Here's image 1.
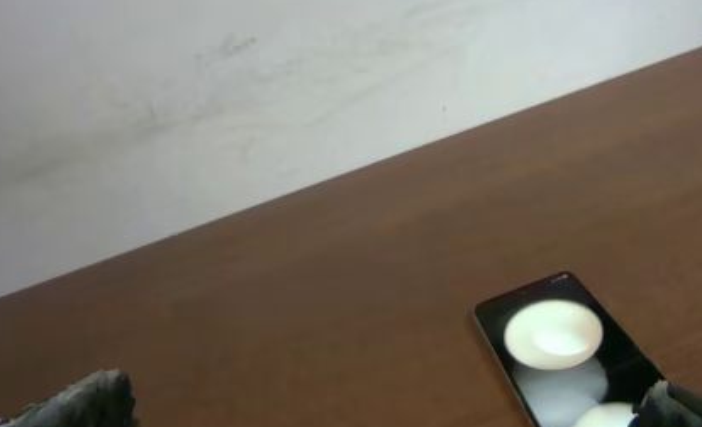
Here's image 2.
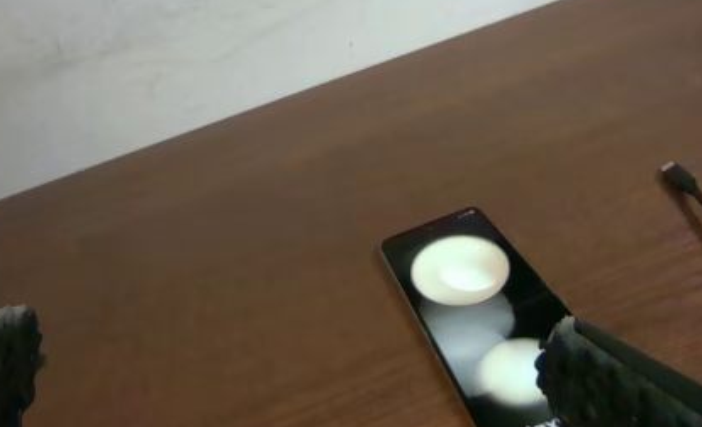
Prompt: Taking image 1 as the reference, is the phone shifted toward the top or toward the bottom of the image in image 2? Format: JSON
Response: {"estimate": "toward the top"}

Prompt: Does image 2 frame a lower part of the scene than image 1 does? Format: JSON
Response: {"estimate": "yes"}

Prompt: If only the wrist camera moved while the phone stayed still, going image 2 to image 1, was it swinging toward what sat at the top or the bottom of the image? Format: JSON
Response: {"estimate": "the top"}

